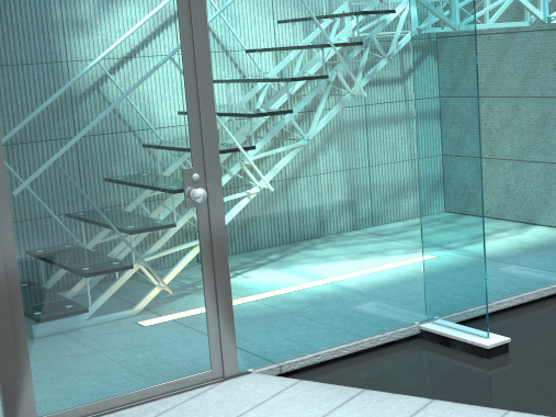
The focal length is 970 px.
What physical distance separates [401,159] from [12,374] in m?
1.76

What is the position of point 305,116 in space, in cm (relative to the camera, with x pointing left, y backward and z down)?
(-11, -374, -35)

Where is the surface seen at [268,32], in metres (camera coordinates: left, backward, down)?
(0.03, -3.62, -0.65)

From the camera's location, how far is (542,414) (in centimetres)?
320

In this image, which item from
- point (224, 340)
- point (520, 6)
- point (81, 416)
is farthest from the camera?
point (520, 6)

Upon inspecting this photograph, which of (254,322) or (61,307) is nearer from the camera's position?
(61,307)

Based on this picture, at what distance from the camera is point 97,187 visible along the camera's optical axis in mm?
3327

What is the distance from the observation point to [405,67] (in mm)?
3983

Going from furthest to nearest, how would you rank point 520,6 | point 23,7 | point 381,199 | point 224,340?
point 520,6 → point 381,199 → point 224,340 → point 23,7

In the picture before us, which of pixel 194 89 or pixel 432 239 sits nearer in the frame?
pixel 194 89

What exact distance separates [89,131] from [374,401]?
1321 millimetres

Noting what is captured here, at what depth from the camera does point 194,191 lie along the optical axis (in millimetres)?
3485

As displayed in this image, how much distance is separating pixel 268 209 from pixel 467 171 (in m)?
0.81

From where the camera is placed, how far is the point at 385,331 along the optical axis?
4059 mm

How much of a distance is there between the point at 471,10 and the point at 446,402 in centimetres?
148

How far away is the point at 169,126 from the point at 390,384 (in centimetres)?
125

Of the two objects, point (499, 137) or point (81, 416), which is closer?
point (81, 416)

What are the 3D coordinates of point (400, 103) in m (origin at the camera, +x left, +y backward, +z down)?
(-0.51, -3.99, -0.43)

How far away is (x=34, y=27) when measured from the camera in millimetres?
3168

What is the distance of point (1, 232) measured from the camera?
3169 millimetres

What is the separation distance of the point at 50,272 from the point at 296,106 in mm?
1110

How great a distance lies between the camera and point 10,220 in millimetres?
3180

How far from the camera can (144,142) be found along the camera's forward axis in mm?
3402
